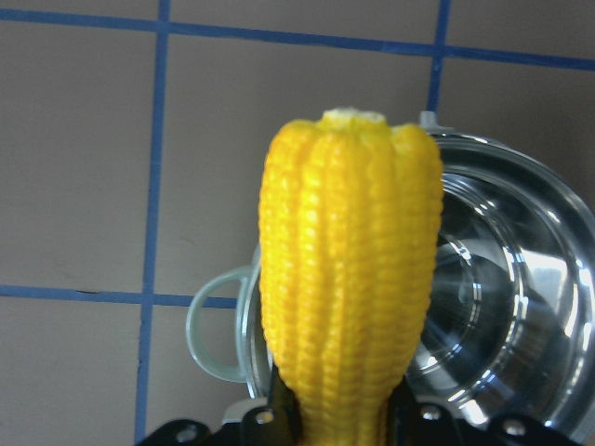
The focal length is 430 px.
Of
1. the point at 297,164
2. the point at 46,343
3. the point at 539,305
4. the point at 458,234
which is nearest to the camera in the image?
the point at 297,164

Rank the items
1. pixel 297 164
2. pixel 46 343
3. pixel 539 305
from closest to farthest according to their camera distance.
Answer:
pixel 297 164
pixel 539 305
pixel 46 343

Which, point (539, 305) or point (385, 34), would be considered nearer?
point (539, 305)

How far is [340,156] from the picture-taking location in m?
0.105

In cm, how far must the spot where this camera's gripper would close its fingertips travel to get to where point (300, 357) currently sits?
4.7

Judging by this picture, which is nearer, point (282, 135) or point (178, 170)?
point (282, 135)

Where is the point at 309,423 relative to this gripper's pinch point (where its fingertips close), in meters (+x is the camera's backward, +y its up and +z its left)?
(0.032, -0.002, 0.010)

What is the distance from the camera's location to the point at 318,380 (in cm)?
12.1

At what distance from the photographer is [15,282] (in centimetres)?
38.2

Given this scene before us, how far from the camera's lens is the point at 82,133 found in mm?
374

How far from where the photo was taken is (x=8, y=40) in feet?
1.200

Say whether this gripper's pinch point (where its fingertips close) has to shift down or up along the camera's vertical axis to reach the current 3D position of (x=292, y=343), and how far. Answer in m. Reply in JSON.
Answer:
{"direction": "up", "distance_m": 0.025}

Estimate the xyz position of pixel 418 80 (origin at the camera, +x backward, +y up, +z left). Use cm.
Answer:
(-38.2, 12.6, -10.4)

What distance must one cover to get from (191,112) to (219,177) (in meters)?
0.061

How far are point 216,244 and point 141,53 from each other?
0.583ft

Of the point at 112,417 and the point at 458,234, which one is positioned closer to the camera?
the point at 458,234

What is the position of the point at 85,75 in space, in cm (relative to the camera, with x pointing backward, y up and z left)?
(-37.0, 12.7, 18.6)

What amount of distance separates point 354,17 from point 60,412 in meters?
0.443

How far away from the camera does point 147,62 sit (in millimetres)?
372

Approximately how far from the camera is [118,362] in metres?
0.390

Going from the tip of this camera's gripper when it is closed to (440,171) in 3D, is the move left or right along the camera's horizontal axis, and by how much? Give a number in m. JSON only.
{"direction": "right", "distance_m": 0.025}

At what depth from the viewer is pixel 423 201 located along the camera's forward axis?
0.110m

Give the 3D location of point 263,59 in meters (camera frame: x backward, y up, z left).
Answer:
(-0.375, 0.142, 0.033)

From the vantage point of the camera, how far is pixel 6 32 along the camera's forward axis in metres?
0.365

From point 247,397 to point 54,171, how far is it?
266mm

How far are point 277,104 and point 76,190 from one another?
192 millimetres

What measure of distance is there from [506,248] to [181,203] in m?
0.275
